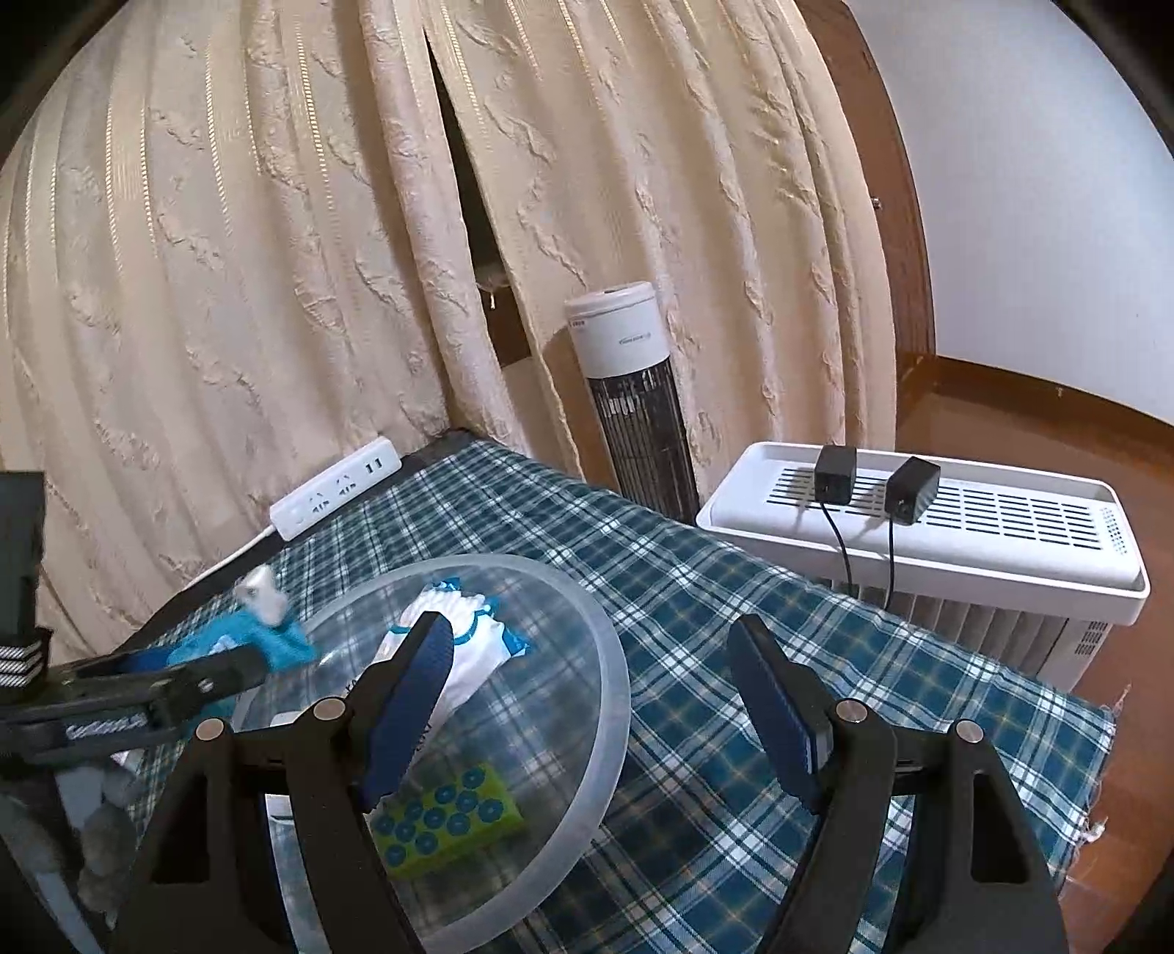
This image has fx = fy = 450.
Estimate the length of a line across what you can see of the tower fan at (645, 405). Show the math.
Real size ≈ 10.8 cm
Edges: (600, 419), (677, 397)
Size in the image = √((677 − 600)² + (419 − 397)²) = 80 px
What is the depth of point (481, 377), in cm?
52.3
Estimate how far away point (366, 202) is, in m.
0.430
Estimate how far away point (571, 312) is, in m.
0.519
